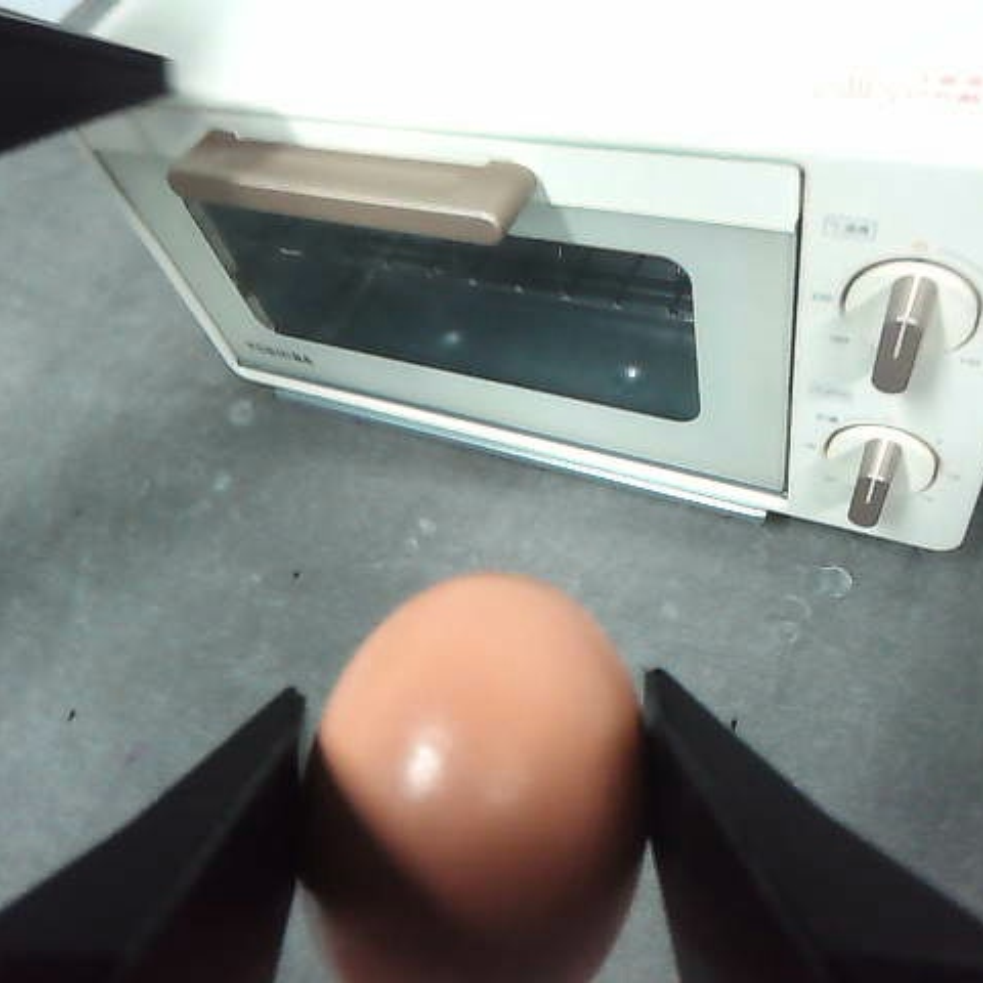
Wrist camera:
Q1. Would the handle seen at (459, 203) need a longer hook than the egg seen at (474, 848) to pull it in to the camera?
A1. yes

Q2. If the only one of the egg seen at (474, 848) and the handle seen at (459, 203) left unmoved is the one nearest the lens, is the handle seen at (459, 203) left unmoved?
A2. no

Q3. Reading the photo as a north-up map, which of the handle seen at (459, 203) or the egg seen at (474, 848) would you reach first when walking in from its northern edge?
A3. the handle

